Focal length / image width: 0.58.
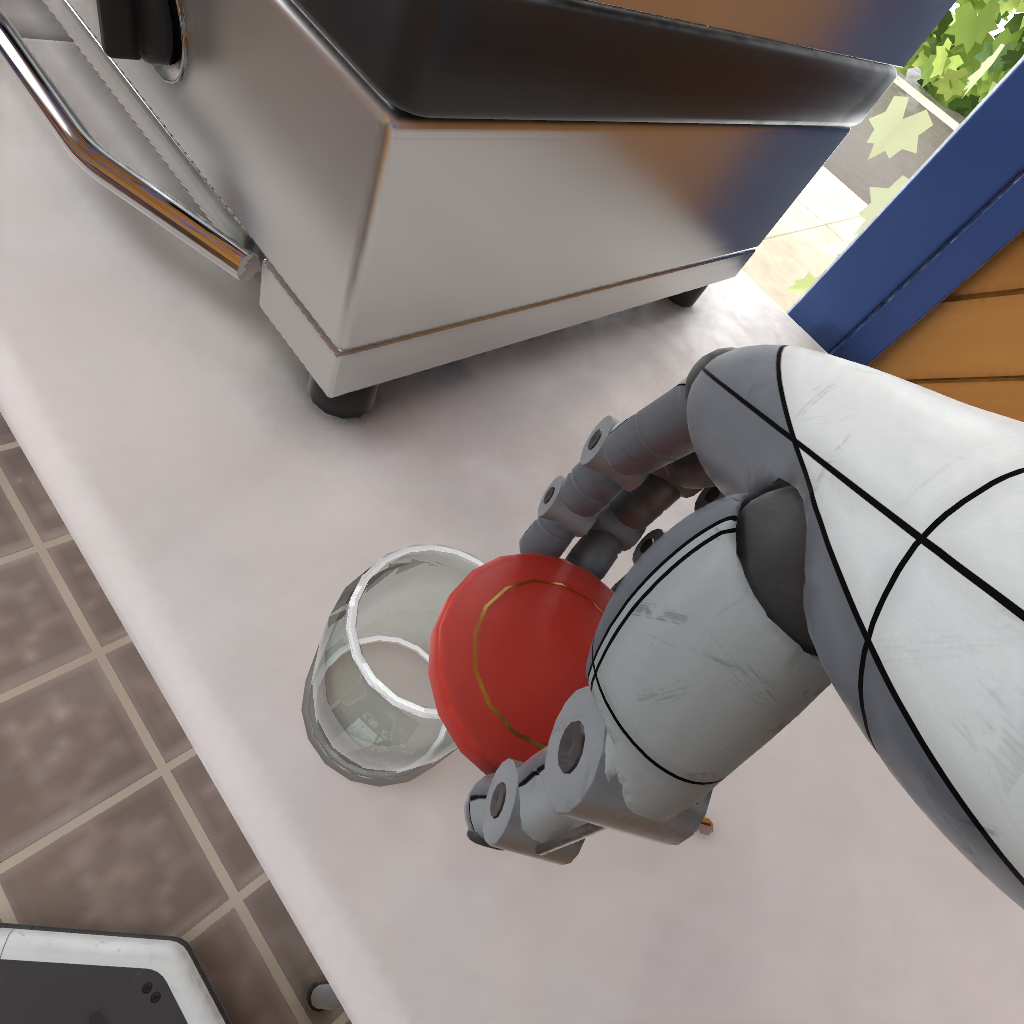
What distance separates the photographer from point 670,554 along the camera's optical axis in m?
0.090

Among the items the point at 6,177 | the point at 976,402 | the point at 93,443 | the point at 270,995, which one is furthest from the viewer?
the point at 270,995

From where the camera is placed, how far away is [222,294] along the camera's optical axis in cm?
41.6

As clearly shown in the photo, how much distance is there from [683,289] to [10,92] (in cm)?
55.1

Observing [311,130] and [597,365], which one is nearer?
[311,130]

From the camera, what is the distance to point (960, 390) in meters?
0.707

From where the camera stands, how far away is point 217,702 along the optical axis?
28.3 cm

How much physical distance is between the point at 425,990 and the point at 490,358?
15.69 inches

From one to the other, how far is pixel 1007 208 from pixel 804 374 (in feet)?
2.412

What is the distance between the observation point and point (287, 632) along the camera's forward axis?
0.311m

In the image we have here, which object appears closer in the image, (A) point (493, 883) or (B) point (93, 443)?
(A) point (493, 883)

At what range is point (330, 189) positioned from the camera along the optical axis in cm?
27.2

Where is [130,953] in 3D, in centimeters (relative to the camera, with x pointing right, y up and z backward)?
(-36.3, -42.0, -57.9)

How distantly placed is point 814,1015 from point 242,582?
366mm

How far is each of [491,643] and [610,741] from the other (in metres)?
0.080

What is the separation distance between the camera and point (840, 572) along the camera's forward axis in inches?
2.70

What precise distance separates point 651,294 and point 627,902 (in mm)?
454

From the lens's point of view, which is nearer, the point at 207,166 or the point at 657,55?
the point at 657,55

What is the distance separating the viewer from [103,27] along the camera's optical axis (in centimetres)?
30.6

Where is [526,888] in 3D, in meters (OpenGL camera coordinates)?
(0.007, -0.179, -0.290)

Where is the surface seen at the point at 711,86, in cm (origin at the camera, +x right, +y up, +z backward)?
(11.0, 23.4, -33.5)

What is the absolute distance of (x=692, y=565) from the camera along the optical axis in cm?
8.6

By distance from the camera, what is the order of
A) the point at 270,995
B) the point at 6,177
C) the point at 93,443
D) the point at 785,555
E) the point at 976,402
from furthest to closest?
the point at 270,995 → the point at 976,402 → the point at 6,177 → the point at 93,443 → the point at 785,555
